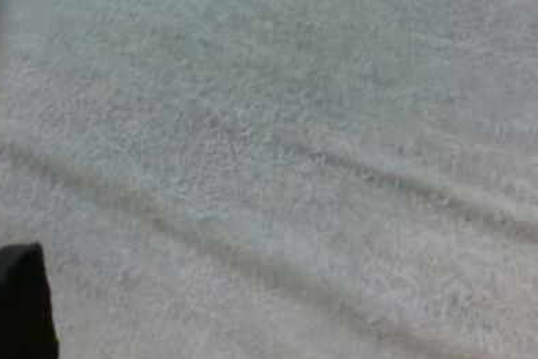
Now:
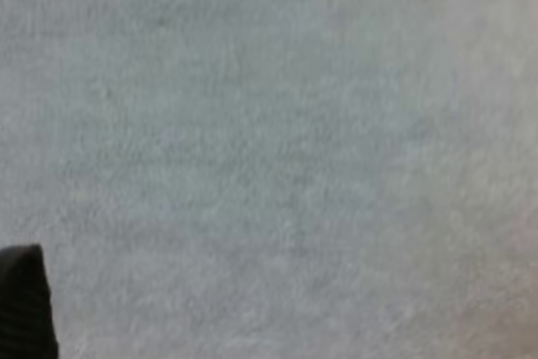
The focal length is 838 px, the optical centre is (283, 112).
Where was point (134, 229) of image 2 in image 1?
out of view
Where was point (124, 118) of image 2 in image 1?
out of view
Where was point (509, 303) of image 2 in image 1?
out of view
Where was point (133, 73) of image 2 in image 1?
out of view
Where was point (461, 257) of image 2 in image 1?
out of view
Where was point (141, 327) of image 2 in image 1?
out of view
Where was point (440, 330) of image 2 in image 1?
out of view
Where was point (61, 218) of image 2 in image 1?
out of view
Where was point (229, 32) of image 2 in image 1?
out of view
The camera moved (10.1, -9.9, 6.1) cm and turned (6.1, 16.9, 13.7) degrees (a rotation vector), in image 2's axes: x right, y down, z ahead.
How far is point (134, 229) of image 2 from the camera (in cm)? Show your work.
In image 1: out of view, so can't triangulate
Depth ≈ 40.5 cm
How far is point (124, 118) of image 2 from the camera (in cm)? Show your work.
In image 1: out of view, so can't triangulate
Depth ≈ 43.1 cm
